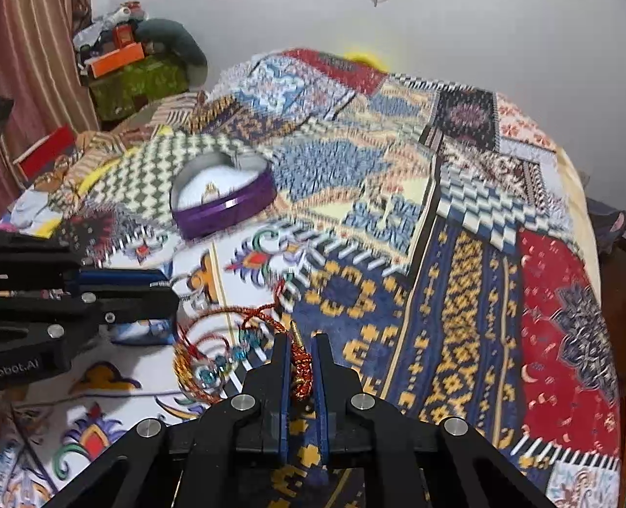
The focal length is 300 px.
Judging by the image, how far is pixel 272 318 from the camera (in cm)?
15.4

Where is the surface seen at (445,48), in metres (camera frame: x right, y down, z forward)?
(0.585, -0.894, 0.987)

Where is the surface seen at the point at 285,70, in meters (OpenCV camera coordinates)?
(-0.051, -0.387, 0.548)

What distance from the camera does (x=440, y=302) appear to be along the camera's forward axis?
0.604ft

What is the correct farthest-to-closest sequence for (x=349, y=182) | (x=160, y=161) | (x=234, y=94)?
(x=234, y=94)
(x=160, y=161)
(x=349, y=182)

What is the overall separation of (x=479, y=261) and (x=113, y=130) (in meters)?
1.331

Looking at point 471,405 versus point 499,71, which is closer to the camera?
point 471,405

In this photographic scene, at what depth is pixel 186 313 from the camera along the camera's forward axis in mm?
160

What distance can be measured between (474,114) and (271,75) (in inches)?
17.35

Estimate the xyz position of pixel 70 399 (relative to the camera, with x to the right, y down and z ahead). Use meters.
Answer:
(-0.119, 0.071, 0.099)

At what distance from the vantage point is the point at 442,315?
0.176m

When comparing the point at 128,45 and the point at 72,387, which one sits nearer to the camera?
the point at 72,387

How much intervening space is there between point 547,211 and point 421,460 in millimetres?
465

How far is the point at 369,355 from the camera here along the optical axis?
13.9 cm

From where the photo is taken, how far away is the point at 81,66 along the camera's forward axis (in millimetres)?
1087

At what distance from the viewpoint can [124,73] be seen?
43.02 inches

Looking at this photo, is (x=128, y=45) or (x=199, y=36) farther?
(x=199, y=36)

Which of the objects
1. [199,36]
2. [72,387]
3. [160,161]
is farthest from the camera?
[199,36]

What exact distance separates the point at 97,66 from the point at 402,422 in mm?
1730

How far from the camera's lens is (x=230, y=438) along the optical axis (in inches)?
2.40

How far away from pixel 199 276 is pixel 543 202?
49.1 cm

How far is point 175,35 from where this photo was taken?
1.155 metres

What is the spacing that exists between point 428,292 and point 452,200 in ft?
0.326
